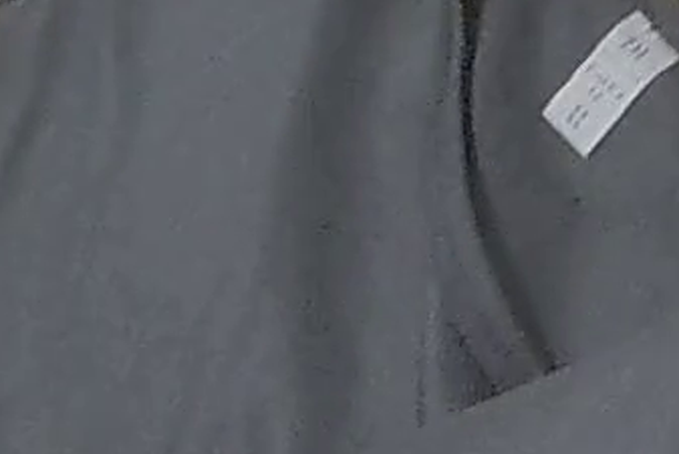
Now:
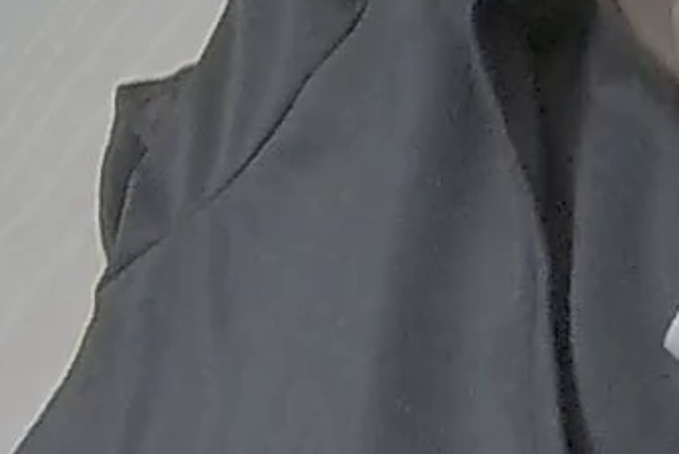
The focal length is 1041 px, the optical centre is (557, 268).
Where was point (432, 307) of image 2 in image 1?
[348, 60]
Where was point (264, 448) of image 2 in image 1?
[168, 160]
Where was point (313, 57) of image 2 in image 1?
out of view
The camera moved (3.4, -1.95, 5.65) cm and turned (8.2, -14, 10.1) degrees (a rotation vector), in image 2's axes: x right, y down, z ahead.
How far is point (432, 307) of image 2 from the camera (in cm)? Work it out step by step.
Match in image 1: (348, 60)
Lens distortion: small
Without the rotation = (348, 60) rotated by (-8.2, 14, -10.1) degrees = (587, 231)
Parallax in x = 587 - 432 = 155 px
Pixels from centre = 587 - 557 = 30 px
Depth = (focal length × move right - pixels from centre × move ahead) / parallax = (1041 × 3.4 - 30 × 5.65) / 155 = (3539.4 - 169.5) / 155 = 3369.9 / 155 = 21.7 cm
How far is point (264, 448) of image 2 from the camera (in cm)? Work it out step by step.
Match in image 1: (168, 160)
Lens distortion: too large to triangulate
Estimated depth ≈ 25.3 cm
